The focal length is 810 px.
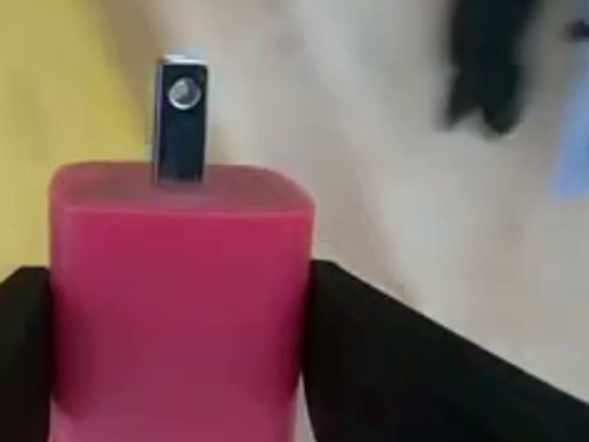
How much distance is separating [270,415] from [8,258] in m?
0.286

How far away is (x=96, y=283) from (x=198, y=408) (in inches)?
0.82

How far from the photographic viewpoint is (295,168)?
322 mm

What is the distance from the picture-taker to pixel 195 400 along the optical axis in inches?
4.06

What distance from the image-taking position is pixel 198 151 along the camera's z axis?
10.9cm

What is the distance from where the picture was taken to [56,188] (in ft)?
0.331

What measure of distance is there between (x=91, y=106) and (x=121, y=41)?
0.031 metres

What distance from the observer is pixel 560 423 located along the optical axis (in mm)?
72

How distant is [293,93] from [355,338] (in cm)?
23.1

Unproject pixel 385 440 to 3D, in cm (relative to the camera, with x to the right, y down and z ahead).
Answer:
(0.8, 2.1, 8.4)

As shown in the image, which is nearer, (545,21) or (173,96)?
(173,96)

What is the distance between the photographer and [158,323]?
10.0 centimetres

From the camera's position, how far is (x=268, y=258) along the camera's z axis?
0.101 meters

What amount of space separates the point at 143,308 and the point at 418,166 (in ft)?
0.740

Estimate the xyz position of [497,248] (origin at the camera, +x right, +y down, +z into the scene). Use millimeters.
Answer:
(71, 9, 319)

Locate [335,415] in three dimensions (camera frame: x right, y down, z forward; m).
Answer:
(0.004, 0.022, 0.096)

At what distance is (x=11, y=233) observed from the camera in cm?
35.6

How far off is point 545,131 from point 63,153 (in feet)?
0.612

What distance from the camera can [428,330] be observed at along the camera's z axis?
90mm
